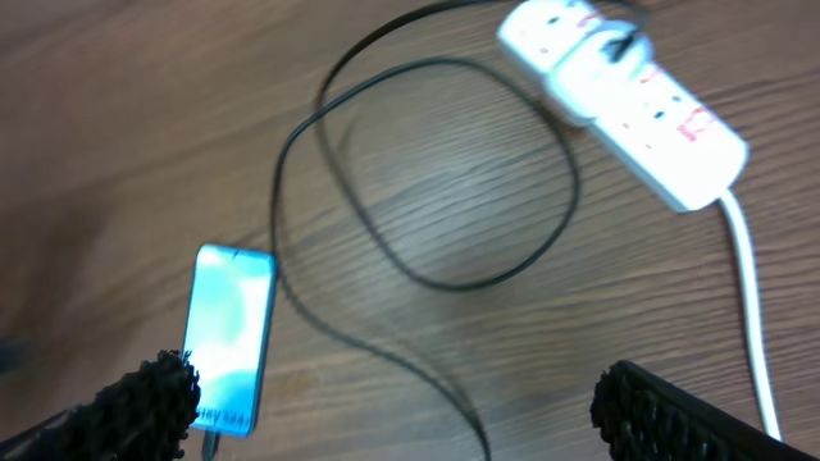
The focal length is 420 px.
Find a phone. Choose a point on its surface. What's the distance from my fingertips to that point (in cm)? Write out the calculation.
Where the fingertips would meet: at (405, 381), depth ~ 9.5 cm
Phone: at (235, 273), depth ~ 36.2 cm
Forward = object depth - fingertip depth = 36.2 - 9.5 = 26.7 cm
Right of the fingertips ~ -14.9 cm
Down from the fingertips ~ 0.4 cm
Distance = sqrt(forward**2 + right**2 + down**2) = sqrt(26.7**2 + (-14.9)**2 + 0.4**2) = 30.6 cm
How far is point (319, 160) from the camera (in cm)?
36.7
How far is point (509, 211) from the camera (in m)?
0.343
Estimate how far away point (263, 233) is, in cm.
37.0
